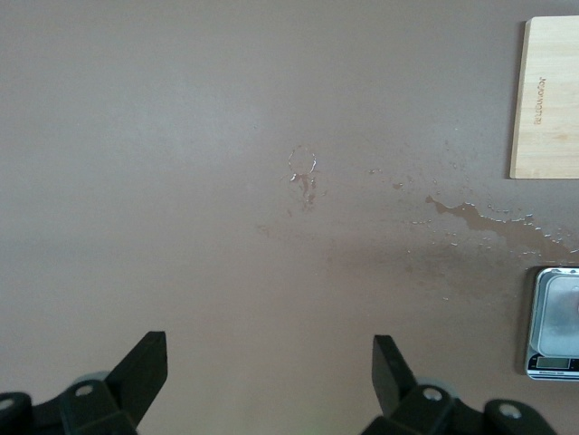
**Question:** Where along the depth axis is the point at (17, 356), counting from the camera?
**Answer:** The depth is 66.6 centimetres.

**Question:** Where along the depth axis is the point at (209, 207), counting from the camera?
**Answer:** The depth is 60.2 centimetres.

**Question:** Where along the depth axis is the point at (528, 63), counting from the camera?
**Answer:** The depth is 53.7 centimetres.

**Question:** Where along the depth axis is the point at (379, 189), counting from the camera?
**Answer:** The depth is 58.6 centimetres.

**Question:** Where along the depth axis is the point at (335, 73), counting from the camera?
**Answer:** The depth is 55.7 centimetres.

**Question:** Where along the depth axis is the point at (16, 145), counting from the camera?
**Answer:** The depth is 59.6 centimetres.

